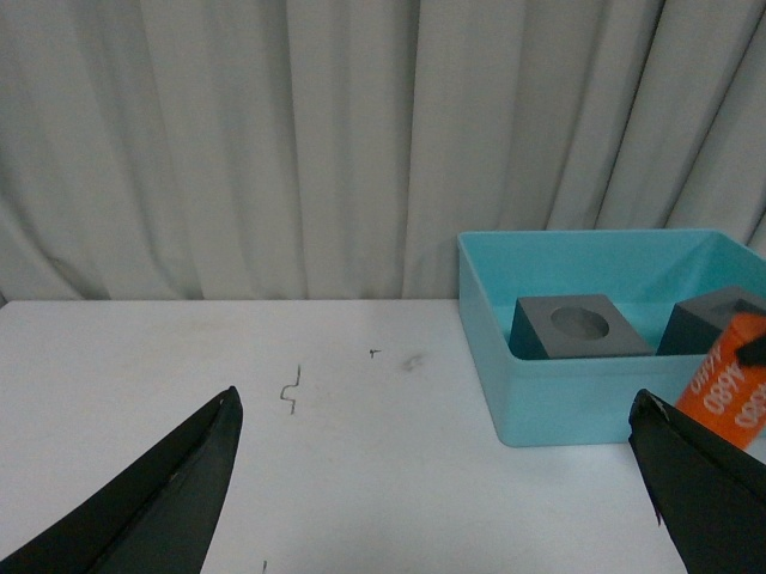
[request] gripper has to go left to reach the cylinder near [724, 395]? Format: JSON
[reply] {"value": false}
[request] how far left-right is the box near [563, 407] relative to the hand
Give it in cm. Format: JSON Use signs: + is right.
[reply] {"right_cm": 13.7}
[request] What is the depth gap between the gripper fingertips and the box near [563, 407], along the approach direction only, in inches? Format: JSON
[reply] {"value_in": 8.2}
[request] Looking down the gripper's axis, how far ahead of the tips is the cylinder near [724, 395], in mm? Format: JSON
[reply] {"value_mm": 137}
